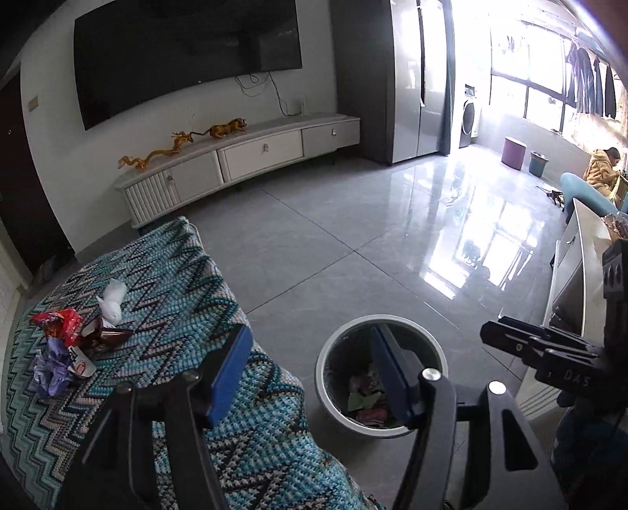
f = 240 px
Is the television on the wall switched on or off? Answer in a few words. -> It looks switched off
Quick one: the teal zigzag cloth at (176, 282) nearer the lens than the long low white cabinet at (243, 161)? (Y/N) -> Y
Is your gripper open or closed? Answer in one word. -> Open
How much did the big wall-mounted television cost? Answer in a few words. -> Can't tell from the photo
